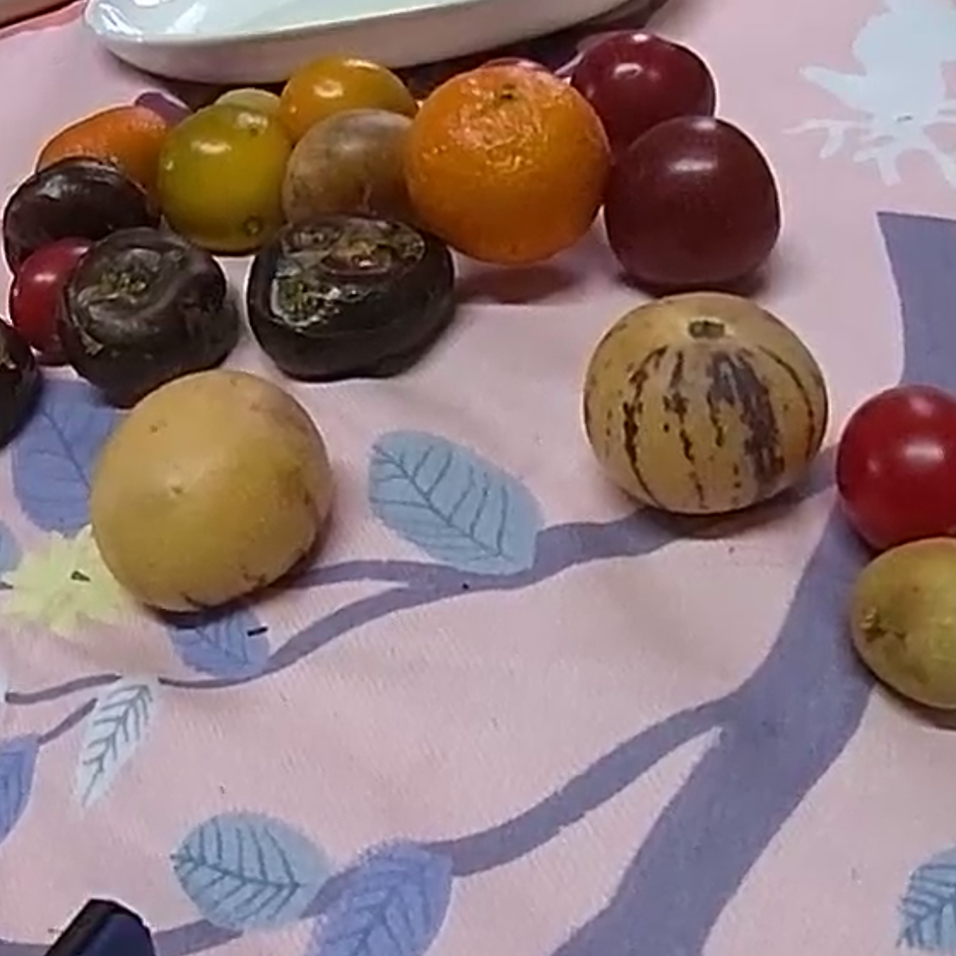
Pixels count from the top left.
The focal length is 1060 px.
<question>Suppose a light puff of air blows the striped melon-like fruit at (700, 395) slightly toward the camera's left. Do the striped melon-like fruit at (700, 395) and the red tomato at (919, 466) end up closer together or further apart?</question>
<answer>further apart</answer>
<question>Reading the image line by line, starting at the top like a page of text, which of the small tan fruit at (938, 611) or the striped melon-like fruit at (700, 395) comes later?</question>
<answer>the small tan fruit</answer>
<question>Sweeping sideways from the photo's centre, which direction gets you to the red tomato at (919, 466) before you hit the edge, left or right?</question>
<answer>right</answer>
<question>Suppose the image were accidentally flipped horizontally. Would the striped melon-like fruit at (700, 395) then show up to the right or left of the small tan fruit at (938, 611)?</question>
<answer>right</answer>
<question>If we cropped this photo down to only its right half, would the small tan fruit at (938, 611) still be in it?</question>
<answer>yes</answer>
